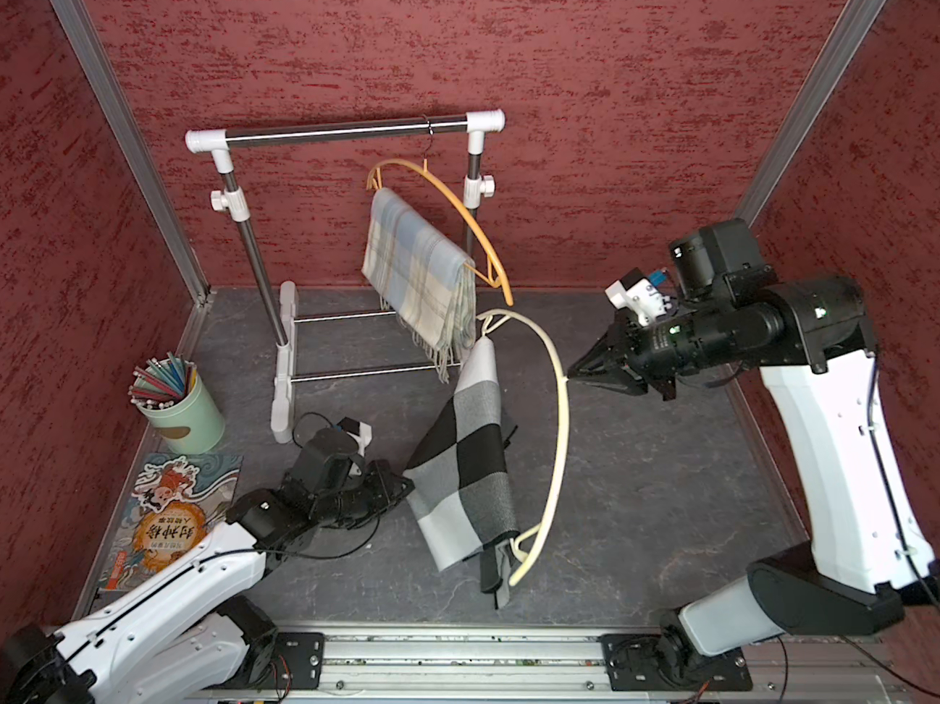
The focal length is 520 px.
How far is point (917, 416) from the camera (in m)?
0.72
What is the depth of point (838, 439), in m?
0.40
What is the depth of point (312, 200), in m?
1.08
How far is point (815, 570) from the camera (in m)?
0.44
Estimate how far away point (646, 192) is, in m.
1.07
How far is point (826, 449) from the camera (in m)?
0.41
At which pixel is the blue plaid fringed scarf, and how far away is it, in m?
(413, 270), 0.920 m
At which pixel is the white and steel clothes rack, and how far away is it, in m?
(279, 307), 1.153 m
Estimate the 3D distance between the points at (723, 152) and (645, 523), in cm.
70.4
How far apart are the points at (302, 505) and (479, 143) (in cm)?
54.9
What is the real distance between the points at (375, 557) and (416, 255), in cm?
50.4
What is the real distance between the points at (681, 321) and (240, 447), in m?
0.79
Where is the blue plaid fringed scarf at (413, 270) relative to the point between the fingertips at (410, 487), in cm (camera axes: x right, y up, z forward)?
0.1, 34.6, 12.4
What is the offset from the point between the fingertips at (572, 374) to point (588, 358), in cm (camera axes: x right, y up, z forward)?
1.3, 2.0, -2.0
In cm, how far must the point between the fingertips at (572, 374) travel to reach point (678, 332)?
14.4
